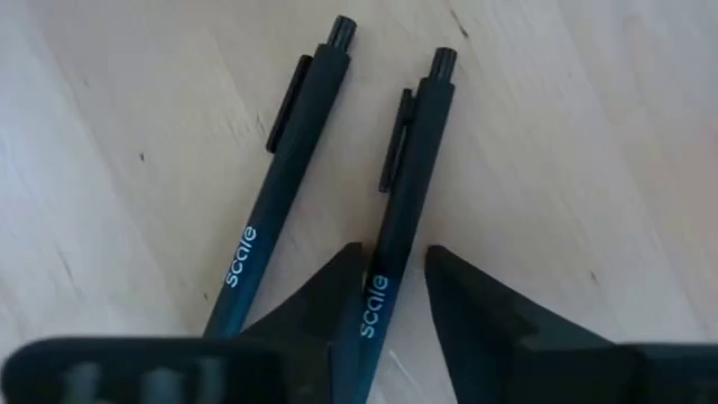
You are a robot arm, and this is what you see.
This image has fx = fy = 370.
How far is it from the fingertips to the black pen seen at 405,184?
2.7 centimeters
